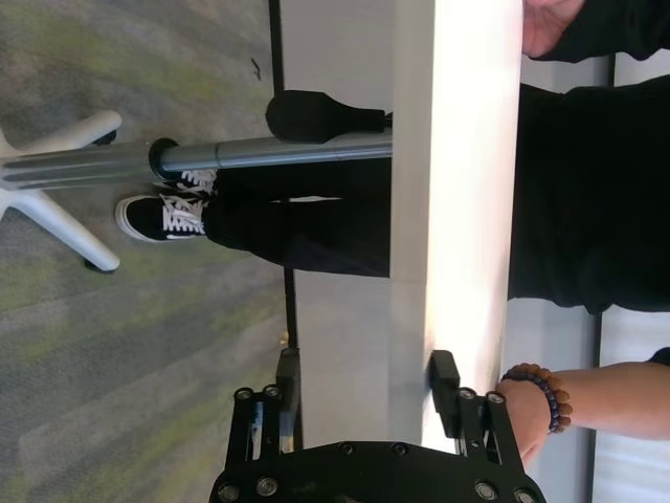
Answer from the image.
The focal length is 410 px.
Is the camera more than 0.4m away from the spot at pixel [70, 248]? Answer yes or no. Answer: Yes
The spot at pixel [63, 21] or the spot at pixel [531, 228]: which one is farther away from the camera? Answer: Farther: the spot at pixel [63, 21]
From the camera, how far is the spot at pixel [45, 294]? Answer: The depth is 0.773m.
